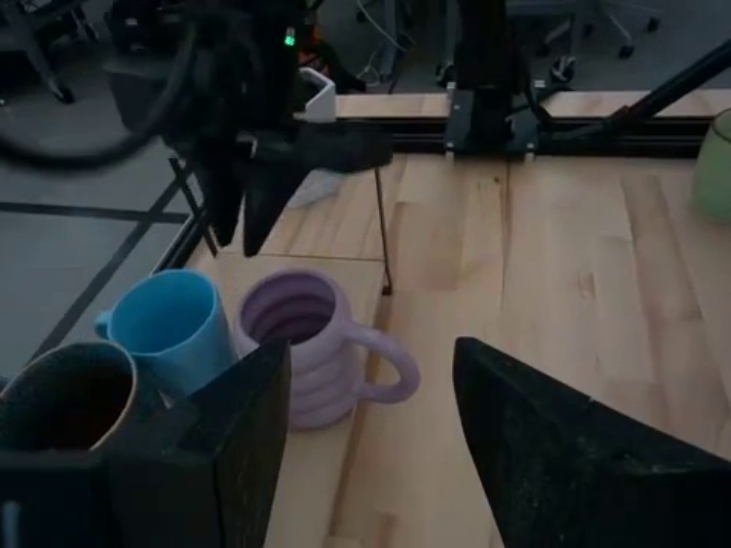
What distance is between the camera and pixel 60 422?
0.34 m

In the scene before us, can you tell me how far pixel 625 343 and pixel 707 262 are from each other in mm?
154

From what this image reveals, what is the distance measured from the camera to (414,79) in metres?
2.96

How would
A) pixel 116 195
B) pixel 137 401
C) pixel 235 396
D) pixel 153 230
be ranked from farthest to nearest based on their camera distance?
pixel 116 195
pixel 153 230
pixel 137 401
pixel 235 396

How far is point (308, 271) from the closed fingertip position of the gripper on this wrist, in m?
0.26

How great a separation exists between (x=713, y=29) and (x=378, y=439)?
3636mm

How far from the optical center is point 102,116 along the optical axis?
3.07 metres

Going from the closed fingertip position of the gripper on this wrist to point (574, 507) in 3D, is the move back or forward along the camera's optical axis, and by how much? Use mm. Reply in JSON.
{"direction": "back", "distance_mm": 45}

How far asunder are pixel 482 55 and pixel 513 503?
2.093 ft

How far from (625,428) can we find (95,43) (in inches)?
190.03

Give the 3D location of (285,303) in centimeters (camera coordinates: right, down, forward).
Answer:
(-6.3, 2.3, 38.4)

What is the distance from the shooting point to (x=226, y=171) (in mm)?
304

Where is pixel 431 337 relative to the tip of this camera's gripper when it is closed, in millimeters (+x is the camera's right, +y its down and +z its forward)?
(64, 44, 398)

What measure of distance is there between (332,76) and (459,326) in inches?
102.39

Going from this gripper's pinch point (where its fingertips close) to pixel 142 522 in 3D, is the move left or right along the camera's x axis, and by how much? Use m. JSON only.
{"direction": "left", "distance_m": 0.022}

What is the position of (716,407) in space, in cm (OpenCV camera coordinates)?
(29.6, 11.3, 43.0)

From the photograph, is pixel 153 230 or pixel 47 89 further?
pixel 47 89

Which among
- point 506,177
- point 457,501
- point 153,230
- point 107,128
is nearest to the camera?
point 457,501

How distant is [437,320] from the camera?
1.718ft

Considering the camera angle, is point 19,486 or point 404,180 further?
point 404,180

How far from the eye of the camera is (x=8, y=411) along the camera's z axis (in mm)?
305

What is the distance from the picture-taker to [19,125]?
311.9 centimetres

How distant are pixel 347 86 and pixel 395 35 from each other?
74.6 centimetres

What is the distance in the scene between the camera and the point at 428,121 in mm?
786

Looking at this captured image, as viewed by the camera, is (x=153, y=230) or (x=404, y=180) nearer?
(x=404, y=180)

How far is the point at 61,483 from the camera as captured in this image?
3.3 centimetres

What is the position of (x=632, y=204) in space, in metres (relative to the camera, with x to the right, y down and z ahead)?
(0.326, -0.085, 0.622)
